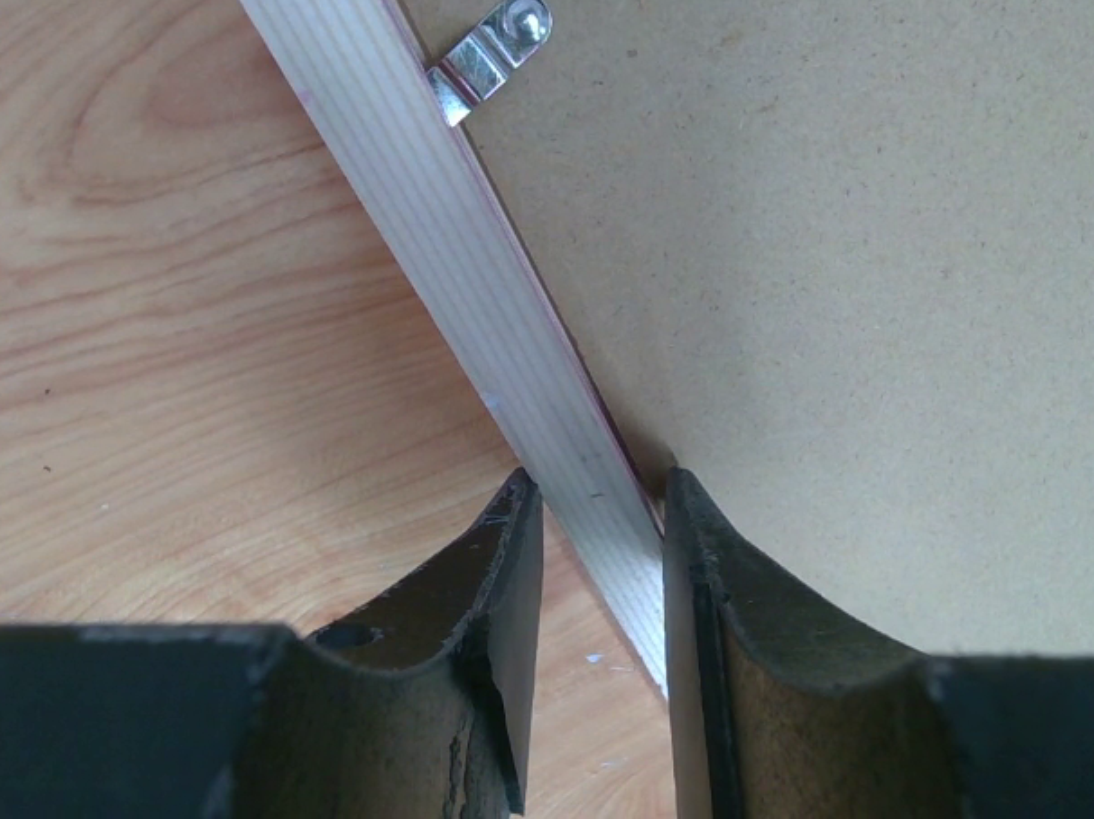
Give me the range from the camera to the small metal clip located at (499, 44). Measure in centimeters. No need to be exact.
roughly 11 centimeters
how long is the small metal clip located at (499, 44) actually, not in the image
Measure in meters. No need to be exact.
roughly 0.02 meters
